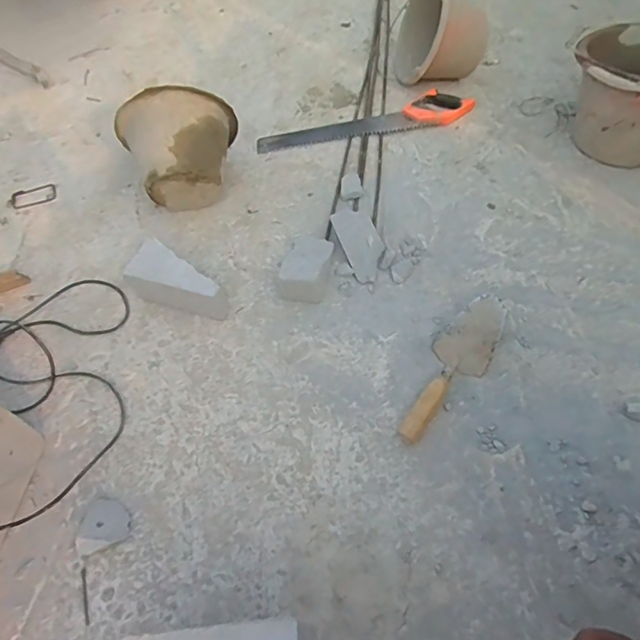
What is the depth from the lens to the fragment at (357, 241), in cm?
100.3
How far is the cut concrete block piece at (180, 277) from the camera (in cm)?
95.5
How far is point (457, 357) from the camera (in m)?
0.768
